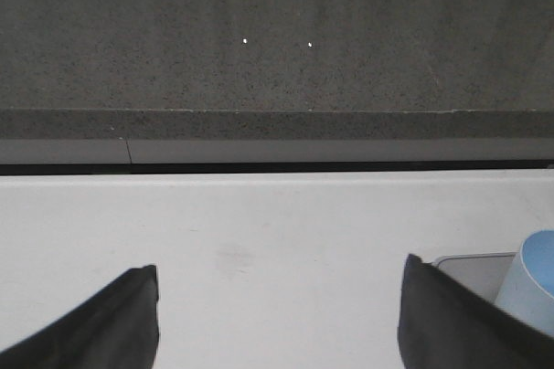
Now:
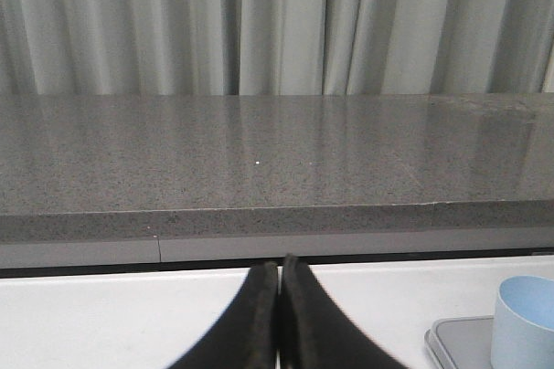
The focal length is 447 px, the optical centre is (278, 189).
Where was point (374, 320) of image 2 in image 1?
[368, 244]
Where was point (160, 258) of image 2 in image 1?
[131, 160]
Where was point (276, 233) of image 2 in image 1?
[265, 138]
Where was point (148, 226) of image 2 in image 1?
[111, 126]
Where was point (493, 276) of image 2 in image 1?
[503, 193]
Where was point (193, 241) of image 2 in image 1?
[167, 144]
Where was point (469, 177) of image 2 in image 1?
[497, 74]
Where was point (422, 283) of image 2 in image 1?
[424, 200]
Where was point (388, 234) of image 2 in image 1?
[394, 143]
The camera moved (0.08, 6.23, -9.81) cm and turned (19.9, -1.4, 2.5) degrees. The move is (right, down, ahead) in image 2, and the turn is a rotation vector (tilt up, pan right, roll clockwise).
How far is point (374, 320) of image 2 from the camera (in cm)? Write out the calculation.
Match in image 1: (368, 244)
Lens distortion: small
Without the rotation = (368, 244) rotated by (-19.9, 1.4, -2.5) degrees = (397, 412)
Shift in y = 412 - 320 = 92 px
Pixels from centre = 412 - 189 = 223 px
Depth = (focal length * move down - pixels from centre * move ahead) / shift = (447 * 6.23 - 223 * (-9.81)) / 92 = (2784.81 - (-2187.63)) / 92 = 4972.44 / 92 = 54.0 cm
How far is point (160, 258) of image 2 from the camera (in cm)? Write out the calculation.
Match in image 1: (131, 160)
Lens distortion: small
Without the rotation = (131, 160) rotated by (-19.9, 1.4, -2.5) degrees = (140, 325)
Shift in y = 325 - 258 = 67 px
Pixels from centre = 325 - 189 = 136 px
Depth = (focal length * move down - pixels from centre * move ahead) / shift = (447 * 6.23 - 136 * (-9.81)) / 67 = (2784.81 - (-1334.16)) / 67 = 4118.97 / 67 = 61.5 cm
